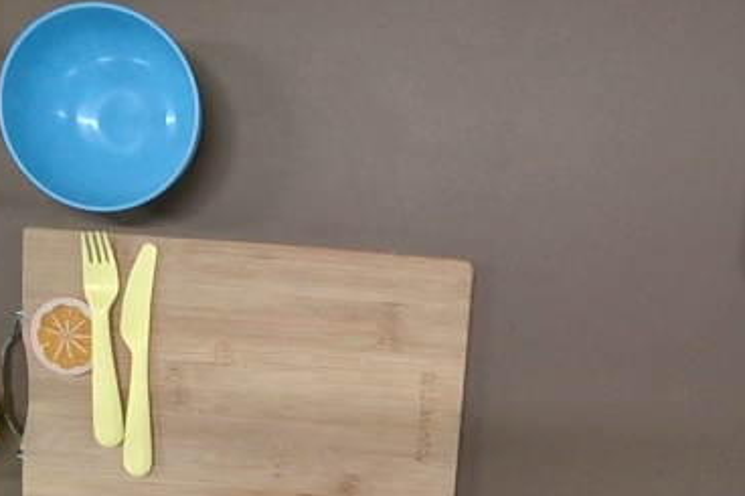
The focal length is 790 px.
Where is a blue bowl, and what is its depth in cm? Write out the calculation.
Location: (98, 98)
Edges: (99, 3), (99, 211)
Apparent span = 211 - 3 = 208 px
True span: about 13.6 cm
Depth = focal length * true span / apparent span = 790 * 13.6 / 208 = 51.7 cm
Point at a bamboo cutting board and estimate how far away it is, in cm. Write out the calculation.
Location: (310, 363)
Edges: (29, 382), (461, 417)
Apparent span = sqrt((461 - 29)^2 + (417 - 382)^2) = 433 px
True span: about 32.3 cm
Depth = focal length * true span / apparent span = 790 * 32.3 / 433 = 58.9 cm
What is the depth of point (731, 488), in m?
0.61
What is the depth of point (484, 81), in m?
0.56
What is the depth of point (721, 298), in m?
0.59
